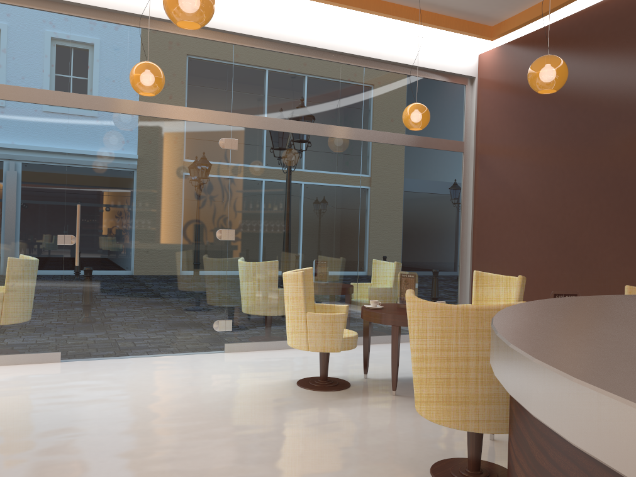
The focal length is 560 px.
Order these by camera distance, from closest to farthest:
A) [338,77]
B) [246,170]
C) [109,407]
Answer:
[109,407] < [246,170] < [338,77]

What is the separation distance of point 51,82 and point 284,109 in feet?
7.92

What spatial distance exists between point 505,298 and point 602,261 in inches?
43.0

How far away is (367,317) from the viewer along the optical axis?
4859mm

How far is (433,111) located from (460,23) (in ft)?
3.60

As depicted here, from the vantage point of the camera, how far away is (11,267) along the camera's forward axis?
528 centimetres

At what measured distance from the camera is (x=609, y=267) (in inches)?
216

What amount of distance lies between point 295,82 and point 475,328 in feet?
14.6

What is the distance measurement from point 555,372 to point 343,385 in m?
4.16

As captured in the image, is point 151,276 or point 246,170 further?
point 246,170

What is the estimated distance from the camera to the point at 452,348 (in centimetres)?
280

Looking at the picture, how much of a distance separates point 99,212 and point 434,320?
396 centimetres

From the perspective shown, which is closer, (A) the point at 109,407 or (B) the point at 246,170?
(A) the point at 109,407

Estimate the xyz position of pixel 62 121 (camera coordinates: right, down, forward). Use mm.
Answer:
(-2492, -1145, 5442)

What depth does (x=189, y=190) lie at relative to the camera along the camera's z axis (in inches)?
235

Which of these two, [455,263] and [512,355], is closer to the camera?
[512,355]

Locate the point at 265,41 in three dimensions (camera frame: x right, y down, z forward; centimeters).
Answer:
(-59, -221, 628)

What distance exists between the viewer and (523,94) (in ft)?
21.9

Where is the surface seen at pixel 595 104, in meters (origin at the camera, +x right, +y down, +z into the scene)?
(2.84, -1.38, 5.72)

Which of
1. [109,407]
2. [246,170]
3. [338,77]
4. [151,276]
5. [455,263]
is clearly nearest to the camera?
[109,407]

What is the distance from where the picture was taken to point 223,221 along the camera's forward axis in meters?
6.12

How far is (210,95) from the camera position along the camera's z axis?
6.04 meters

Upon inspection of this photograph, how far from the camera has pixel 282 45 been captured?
6360 millimetres
